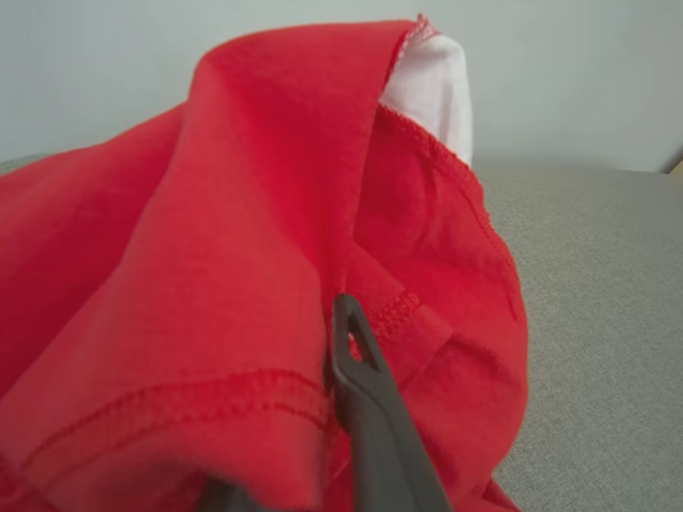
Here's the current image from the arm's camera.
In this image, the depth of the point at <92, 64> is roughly 35.7 centimeters.
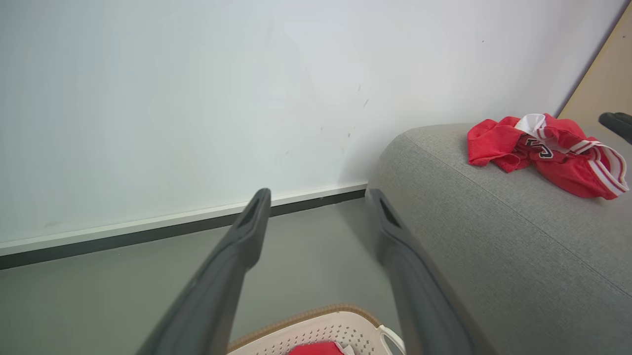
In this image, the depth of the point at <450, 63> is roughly 67.4 centimeters.
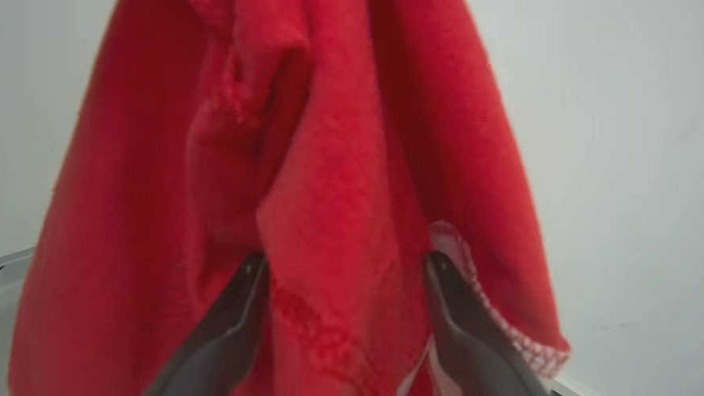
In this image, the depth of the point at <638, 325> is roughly 47.5 centimeters.
